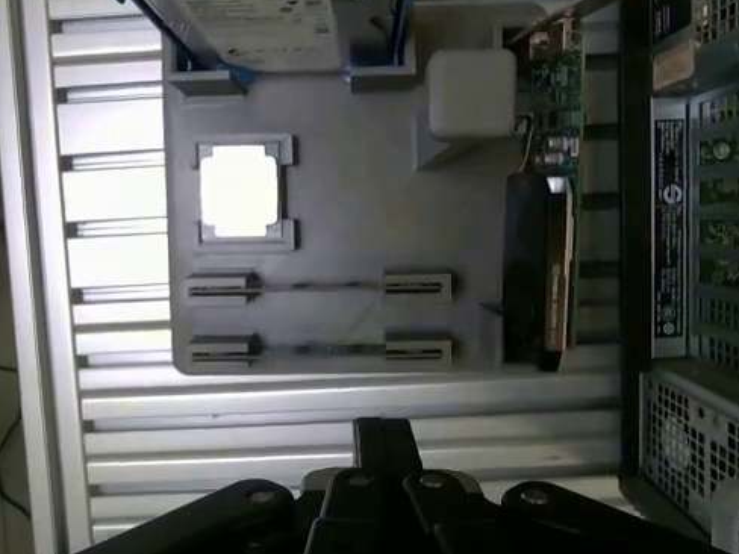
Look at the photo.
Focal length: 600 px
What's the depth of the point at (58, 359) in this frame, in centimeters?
Estimated at 35.3 cm.

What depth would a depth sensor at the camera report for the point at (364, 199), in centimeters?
Looks like 33.7 cm.

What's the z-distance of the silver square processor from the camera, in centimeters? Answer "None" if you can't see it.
32.3 cm, roughly.

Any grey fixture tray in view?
yep

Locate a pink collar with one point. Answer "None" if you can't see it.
None

